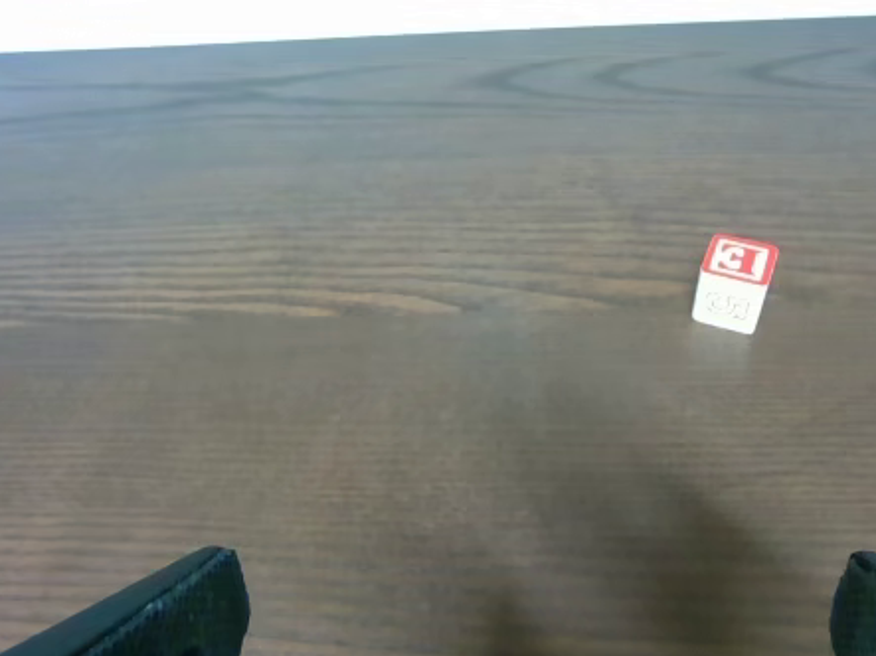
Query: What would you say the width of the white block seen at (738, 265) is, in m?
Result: 0.028 m wide.
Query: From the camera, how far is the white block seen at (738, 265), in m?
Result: That's 0.286 m.
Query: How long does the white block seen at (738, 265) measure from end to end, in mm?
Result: 40 mm.
